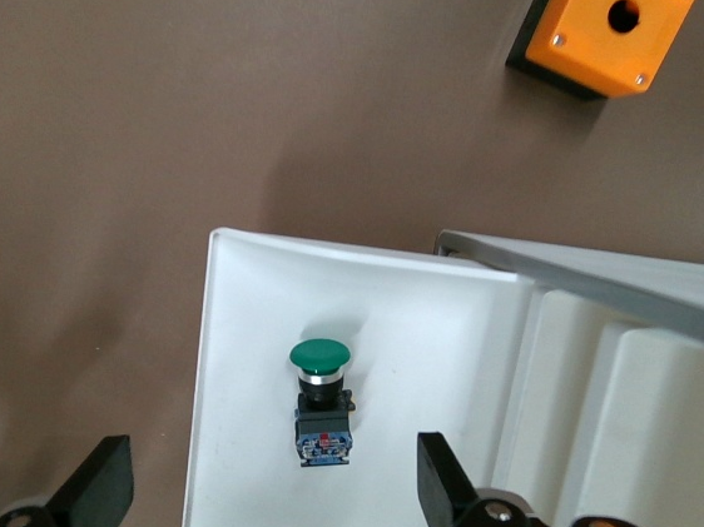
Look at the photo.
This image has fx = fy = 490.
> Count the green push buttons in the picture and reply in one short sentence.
There is one green push button.
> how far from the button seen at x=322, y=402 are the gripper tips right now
It measures 14.7 cm.
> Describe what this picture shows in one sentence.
A push button with a green cap lies in a white tray on a brown surface, with an orange box at the top right and black gripper fingers at the bottom edge.
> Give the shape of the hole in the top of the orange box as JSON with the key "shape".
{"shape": "round"}
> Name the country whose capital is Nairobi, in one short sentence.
Nairobi is the capital of Kenya.
